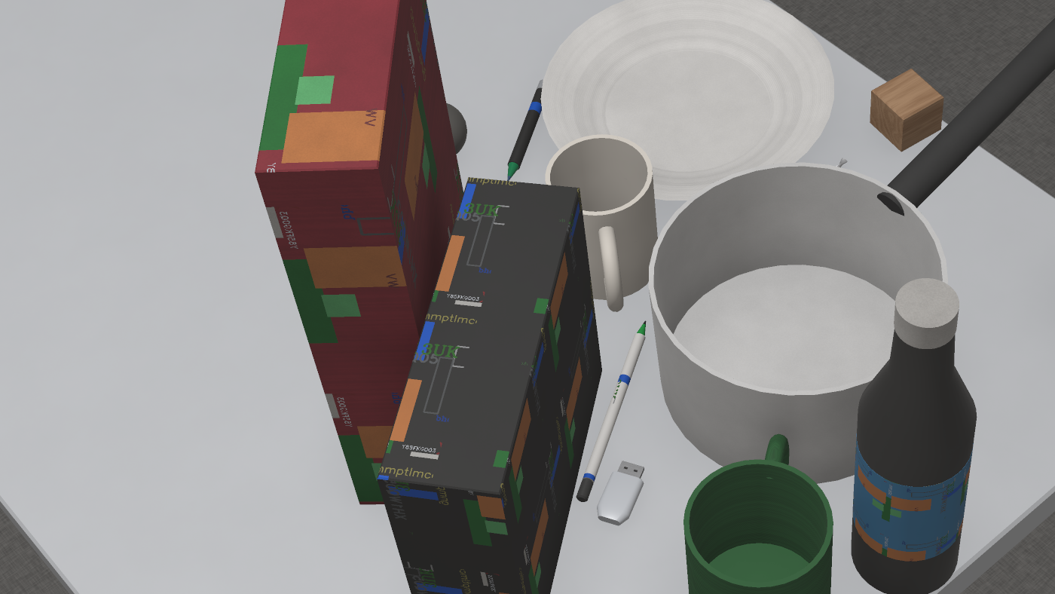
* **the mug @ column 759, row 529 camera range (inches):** 44.2
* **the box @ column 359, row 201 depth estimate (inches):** 37.9
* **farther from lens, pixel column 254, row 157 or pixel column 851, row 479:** pixel column 254, row 157
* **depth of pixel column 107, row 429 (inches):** 48.7
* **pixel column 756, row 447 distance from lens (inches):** 44.8
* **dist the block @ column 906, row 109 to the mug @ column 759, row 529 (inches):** 12.7
